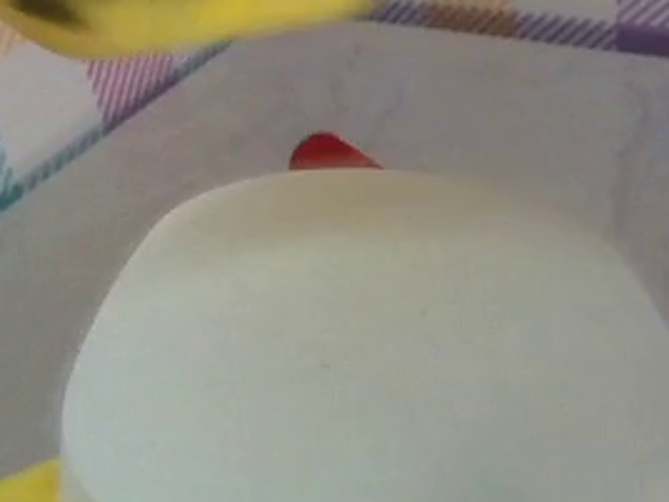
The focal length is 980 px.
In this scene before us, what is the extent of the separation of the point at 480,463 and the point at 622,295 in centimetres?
2.0

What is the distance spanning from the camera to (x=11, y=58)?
25.49 inches

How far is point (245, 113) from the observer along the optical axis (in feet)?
2.291

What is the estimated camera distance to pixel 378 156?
0.625 metres

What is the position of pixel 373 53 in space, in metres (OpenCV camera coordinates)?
(0.030, -0.153, 0.747)

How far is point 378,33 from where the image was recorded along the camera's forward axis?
77.6 centimetres

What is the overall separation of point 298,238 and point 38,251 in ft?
1.781

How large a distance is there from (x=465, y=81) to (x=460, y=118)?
0.179 ft

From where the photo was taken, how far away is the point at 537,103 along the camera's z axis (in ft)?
2.133

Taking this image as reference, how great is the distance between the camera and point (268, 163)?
25.14 inches

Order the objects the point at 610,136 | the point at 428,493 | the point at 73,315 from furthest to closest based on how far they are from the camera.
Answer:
the point at 610,136 > the point at 73,315 > the point at 428,493

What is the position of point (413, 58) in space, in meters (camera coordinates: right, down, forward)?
(0.059, -0.146, 0.730)

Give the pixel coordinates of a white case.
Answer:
(390,420)

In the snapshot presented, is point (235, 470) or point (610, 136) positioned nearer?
point (235, 470)

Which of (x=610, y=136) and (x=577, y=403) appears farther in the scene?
(x=610, y=136)

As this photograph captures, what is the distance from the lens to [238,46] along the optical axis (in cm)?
79.5

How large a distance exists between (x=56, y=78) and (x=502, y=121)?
0.311 m

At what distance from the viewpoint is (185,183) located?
63.3 cm
